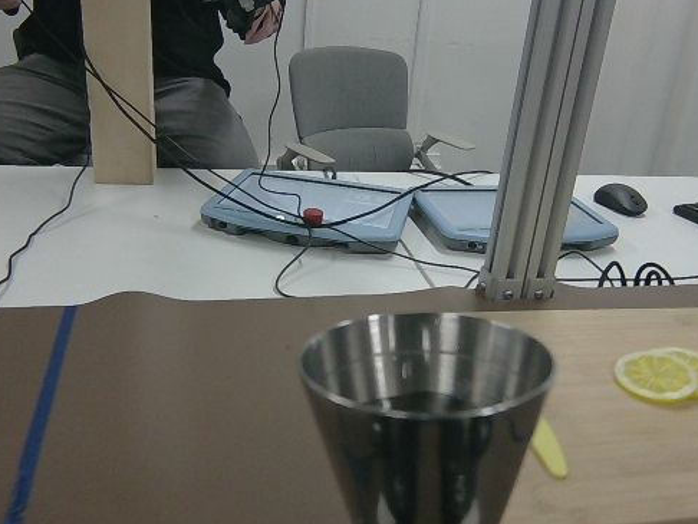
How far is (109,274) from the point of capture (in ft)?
2.760

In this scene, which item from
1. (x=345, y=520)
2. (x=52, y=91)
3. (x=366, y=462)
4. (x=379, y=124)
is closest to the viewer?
(x=366, y=462)

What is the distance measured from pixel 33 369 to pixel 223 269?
405 millimetres

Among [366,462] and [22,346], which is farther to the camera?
[22,346]

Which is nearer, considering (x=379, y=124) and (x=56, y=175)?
(x=56, y=175)

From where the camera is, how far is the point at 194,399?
46.5 cm

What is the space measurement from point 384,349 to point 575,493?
0.291 metres

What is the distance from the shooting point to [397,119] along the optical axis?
2.160 m

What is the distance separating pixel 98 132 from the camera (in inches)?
42.69

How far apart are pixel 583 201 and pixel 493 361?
1189 millimetres

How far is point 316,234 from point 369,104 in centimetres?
125.5

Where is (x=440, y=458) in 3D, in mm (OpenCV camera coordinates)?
(16, 35, 118)

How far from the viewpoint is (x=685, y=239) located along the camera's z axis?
111.7 cm

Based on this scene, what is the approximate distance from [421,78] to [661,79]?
0.900 m

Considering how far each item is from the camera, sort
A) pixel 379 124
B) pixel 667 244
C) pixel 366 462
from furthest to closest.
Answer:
pixel 379 124 → pixel 667 244 → pixel 366 462

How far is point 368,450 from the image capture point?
12.2 centimetres

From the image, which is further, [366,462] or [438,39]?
[438,39]

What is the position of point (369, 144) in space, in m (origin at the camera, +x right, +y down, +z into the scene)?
(0.065, -0.369, 2.079)

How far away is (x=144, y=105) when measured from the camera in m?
1.096

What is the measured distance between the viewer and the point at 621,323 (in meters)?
0.575

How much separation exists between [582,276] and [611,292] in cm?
29.7

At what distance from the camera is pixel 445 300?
1.989 ft

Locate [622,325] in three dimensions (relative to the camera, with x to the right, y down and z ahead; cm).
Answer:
(23.7, 5.5, 57.2)
